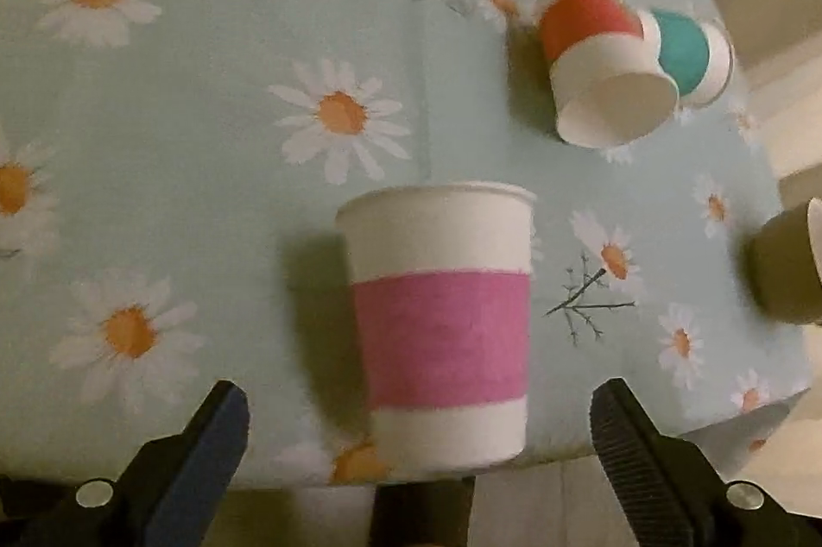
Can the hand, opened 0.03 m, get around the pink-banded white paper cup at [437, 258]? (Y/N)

N

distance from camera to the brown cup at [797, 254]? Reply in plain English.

The brown cup at [797, 254] lies at roughly 33.1 cm from the camera.

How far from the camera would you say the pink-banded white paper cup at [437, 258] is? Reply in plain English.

The pink-banded white paper cup at [437, 258] lies at roughly 16.5 cm from the camera.

